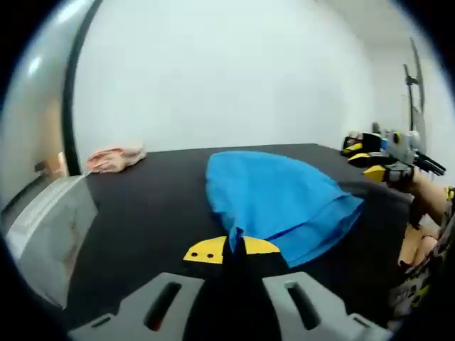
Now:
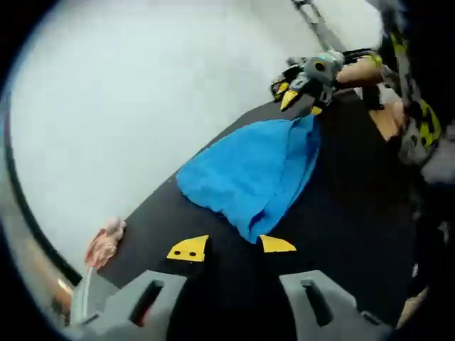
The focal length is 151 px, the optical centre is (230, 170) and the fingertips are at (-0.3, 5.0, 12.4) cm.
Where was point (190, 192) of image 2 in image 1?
[211, 180]
